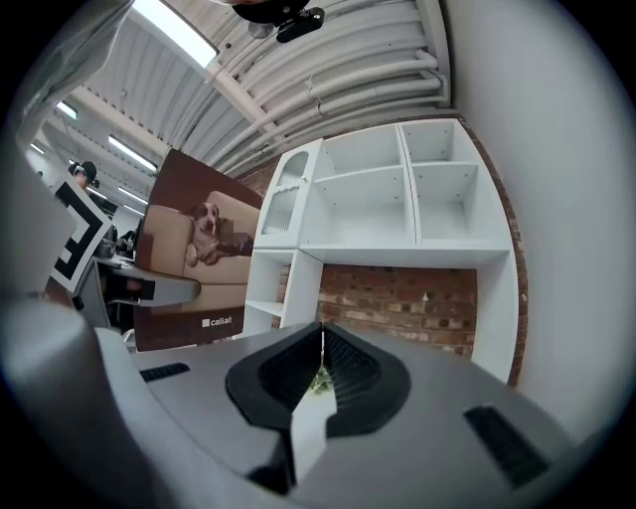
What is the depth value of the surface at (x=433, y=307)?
53.5cm
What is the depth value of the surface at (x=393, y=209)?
68.9cm
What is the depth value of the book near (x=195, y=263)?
14.4cm
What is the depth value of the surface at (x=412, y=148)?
63.7cm
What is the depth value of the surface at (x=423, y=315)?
54.4cm
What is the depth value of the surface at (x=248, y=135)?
131.9cm
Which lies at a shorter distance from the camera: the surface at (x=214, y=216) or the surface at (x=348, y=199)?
the surface at (x=214, y=216)
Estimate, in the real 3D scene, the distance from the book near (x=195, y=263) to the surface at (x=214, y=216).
6.3cm
